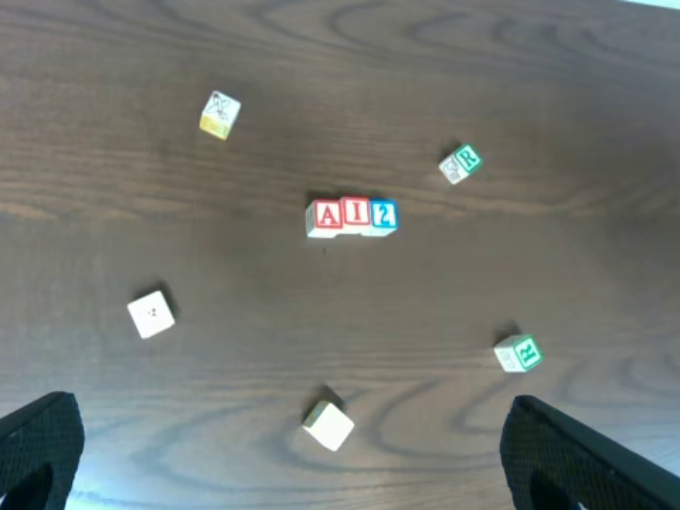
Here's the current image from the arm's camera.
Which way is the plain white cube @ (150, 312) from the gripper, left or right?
left
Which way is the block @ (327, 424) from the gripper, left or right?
right
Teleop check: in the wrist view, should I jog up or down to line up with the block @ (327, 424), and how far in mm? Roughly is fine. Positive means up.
-244
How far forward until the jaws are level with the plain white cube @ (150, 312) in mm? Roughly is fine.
262
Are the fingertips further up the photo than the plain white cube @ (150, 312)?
no
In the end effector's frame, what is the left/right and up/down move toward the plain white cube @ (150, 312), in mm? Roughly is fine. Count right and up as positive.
(-118, -145)
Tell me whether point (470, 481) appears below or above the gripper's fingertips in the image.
below
